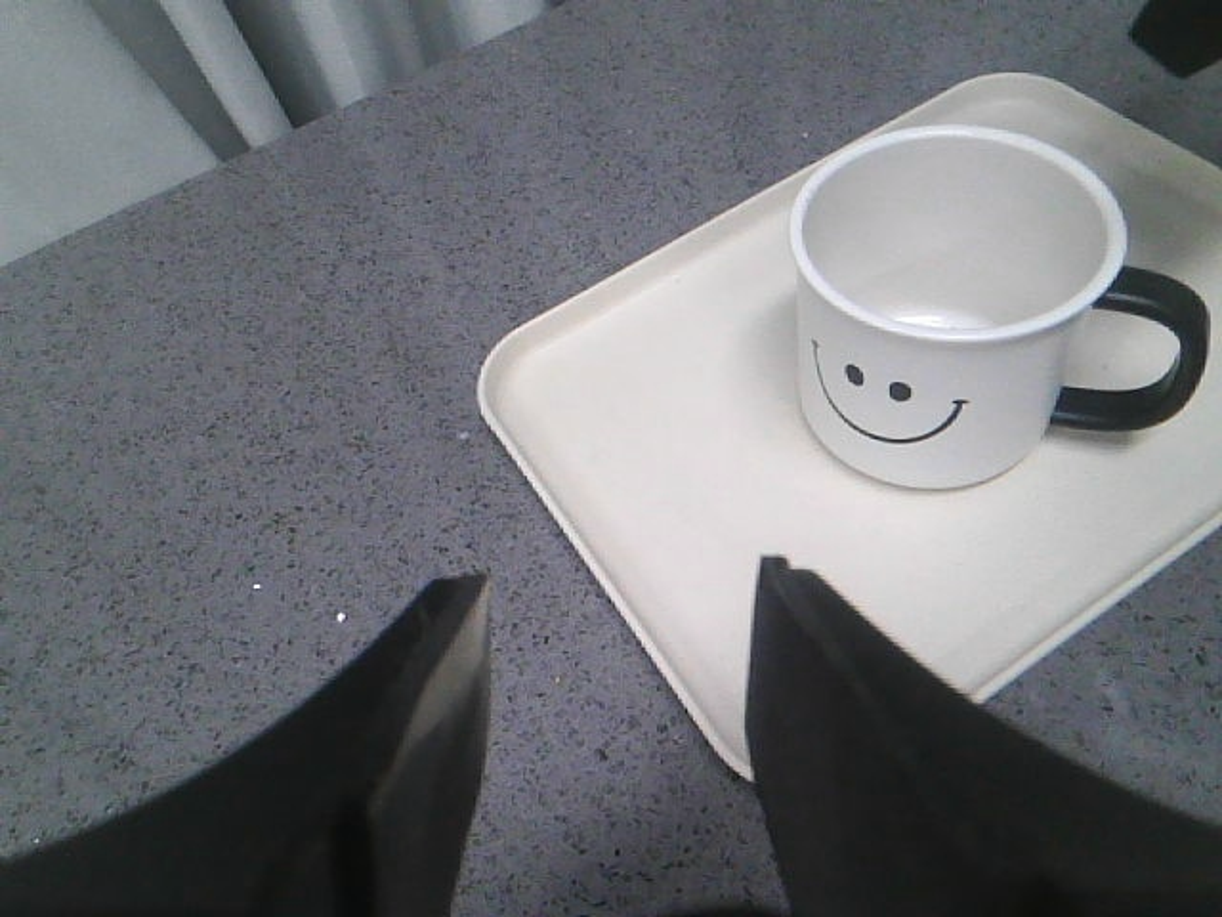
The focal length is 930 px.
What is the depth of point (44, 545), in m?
0.375
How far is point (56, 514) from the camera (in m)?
0.384
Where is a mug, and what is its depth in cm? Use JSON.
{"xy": [957, 249], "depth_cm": 32.7}
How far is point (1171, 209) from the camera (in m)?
0.386
